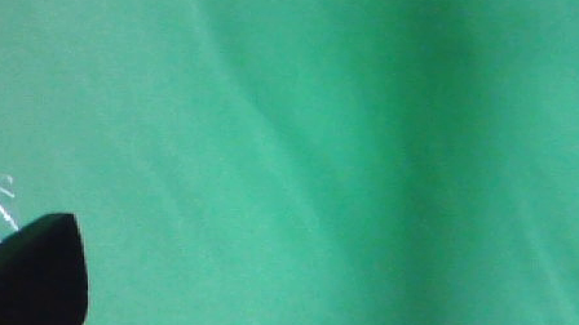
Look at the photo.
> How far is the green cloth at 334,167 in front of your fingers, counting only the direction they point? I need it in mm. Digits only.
186
